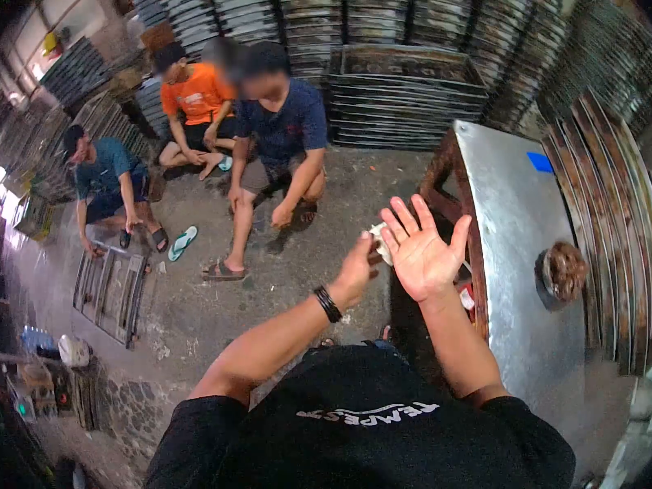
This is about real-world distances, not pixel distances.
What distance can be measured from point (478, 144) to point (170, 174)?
185.5cm

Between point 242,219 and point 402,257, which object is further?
point 242,219

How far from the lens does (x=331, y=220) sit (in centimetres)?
150.4

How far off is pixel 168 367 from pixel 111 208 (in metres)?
1.059

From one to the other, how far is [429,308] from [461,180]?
50.6 cm

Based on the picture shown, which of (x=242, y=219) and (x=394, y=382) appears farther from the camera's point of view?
(x=242, y=219)

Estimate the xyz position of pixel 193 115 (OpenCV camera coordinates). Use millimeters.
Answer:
(-829, -794, 1245)

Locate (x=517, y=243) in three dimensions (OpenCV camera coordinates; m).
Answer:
(0.526, 0.001, 0.543)

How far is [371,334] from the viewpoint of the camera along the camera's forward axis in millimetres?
1289

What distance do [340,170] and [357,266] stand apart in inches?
50.86

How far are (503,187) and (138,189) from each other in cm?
183.3

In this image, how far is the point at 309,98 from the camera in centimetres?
94.0

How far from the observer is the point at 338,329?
1234 millimetres

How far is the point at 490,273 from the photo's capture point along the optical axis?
0.527 m

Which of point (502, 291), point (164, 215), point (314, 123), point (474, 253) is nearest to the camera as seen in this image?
point (502, 291)

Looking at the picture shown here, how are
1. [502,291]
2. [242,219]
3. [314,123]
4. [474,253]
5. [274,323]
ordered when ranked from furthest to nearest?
[242,219] → [314,123] → [474,253] → [502,291] → [274,323]

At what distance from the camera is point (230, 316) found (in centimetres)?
128.3

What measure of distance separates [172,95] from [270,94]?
0.767 meters

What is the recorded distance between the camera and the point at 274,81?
0.779 m

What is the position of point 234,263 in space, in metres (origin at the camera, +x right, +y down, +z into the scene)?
(-0.521, 0.109, 1.355)

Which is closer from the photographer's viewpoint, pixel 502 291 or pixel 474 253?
pixel 502 291

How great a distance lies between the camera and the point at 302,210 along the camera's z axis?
1.399 m

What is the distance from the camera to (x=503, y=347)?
456 millimetres
